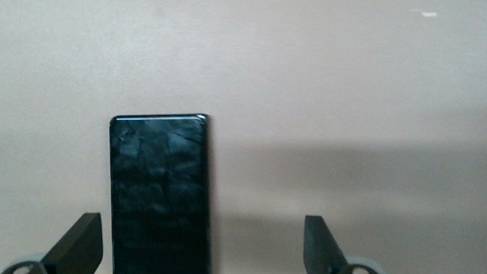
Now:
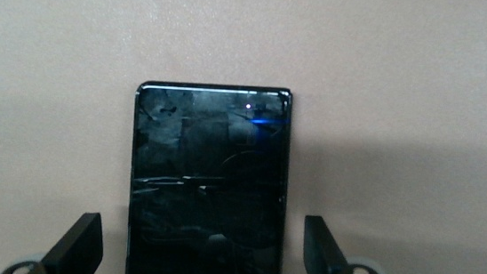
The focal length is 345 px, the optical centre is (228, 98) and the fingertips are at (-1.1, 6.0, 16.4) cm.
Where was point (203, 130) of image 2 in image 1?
[153, 144]
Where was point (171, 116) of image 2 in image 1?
[133, 137]
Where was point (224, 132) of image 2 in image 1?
[166, 145]
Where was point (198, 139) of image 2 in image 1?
[151, 150]
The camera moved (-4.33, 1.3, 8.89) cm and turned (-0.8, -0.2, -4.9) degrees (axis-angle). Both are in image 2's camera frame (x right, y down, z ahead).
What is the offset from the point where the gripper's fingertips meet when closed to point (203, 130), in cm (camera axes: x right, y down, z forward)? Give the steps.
Match in image 1: (153, 144)
Lens distortion: small
With the camera's turn undone = (153, 144) rotated by (0.8, 0.2, 4.9) degrees = (151, 133)
Shift in x = 151 - 203 = -52 px
Pixels from centre = 151 - 228 = -77 px
Depth = (focal length × move right - pixels from centre × move ahead) / shift = (345 × (-4.33) - (-77) × 8.89) / (-52) = (-1493.85 - (-684.53)) / (-52) = -809.32 / (-52) = 15.6 cm
Right of the camera = (x - centre x) × depth / focal length = (203 - 228) × 15.6 / 345 = -1.1 cm
Down from the camera = (y - centre y) × depth / focal length = (130 - 98) × 15.6 / 345 = 1.4 cm
From the fingertips = (right, down, depth) - fingertips = (-1.1, 1.4, 15.6) - (-1.1, 6.0, 16.4) = (0.0, -4.6, -0.8) cm
Between the fingers? no
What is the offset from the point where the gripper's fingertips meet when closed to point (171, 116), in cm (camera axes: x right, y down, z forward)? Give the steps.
Match in image 1: (133, 137)
Lens distortion: small
With the camera's turn undone = (133, 137) rotated by (0.8, 0.2, 4.9) degrees = (132, 124)
Shift in x = 132 - 171 = -39 px
Pixels from centre = 132 - 228 = -96 px
Depth = (focal length × move right - pixels from centre × move ahead) / shift = (345 × (-4.33) - (-96) × 8.89) / (-39) = (-1493.85 - (-853.44)) / (-39) = -640.41 / (-39) = 16.4 cm
Right of the camera = (x - centre x) × depth / focal length = (171 - 228) × 16.4 / 345 = -2.7 cm
Down from the camera = (y - centre y) × depth / focal length = (116 - 98) × 16.4 / 345 = 0.9 cm
From the fingertips = (right, down, depth) - fingertips = (-2.7, 0.9, 16.4) - (-1.1, 6.0, 16.4) = (-1.6, -5.1, 0.0) cm
Between the fingers? no
